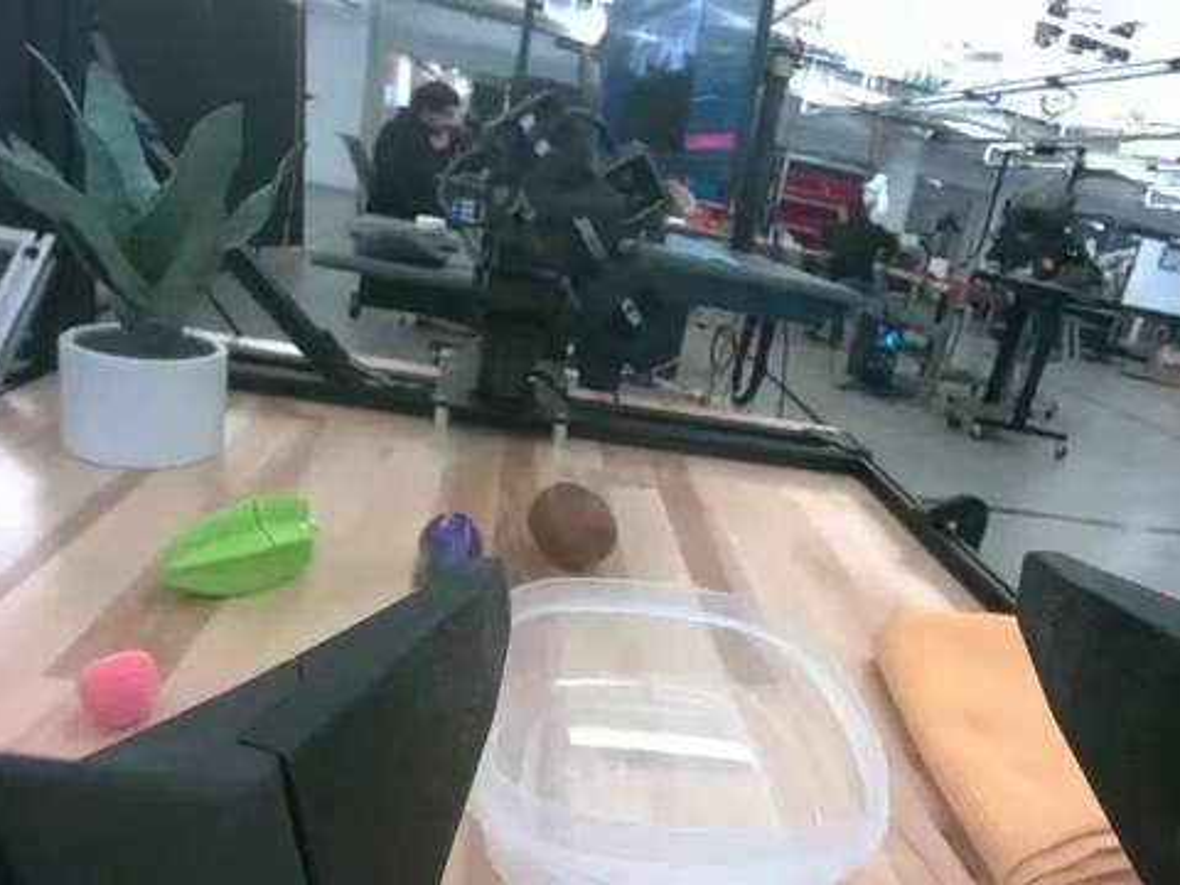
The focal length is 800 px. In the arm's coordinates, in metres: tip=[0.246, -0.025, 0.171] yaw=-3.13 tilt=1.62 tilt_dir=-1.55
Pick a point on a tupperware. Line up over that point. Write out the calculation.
Tupperware: at (677, 716)
Going straight down, the gripper lands: below the picture
Offset right in the picture ~ 0.032 m
Offset up in the picture ~ 0.231 m
Picture right, in the arm's axes = (cos(yaw), sin(yaw)) = (cos(-3.13), sin(-3.13)) = (-1.000, -0.012)
Picture up, in the arm's axes = (-sin(yaw), cos(yaw)) = (0.012, -1.000)
Move = offset right * picture right + offset up * picture up = 0.032 * (-1.000, -0.012) + 0.231 * (0.012, -1.000) = (-0.029, -0.231) m
New position = tip + move = (0.246, -0.025) + (-0.029, -0.231) = (0.217, -0.256) m
Length of the move = sqrt((-0.029)**2 + (-0.231)**2) = 0.233 m
Lined up already (within 0.02 m)? 0.233 >= 0.02, so no
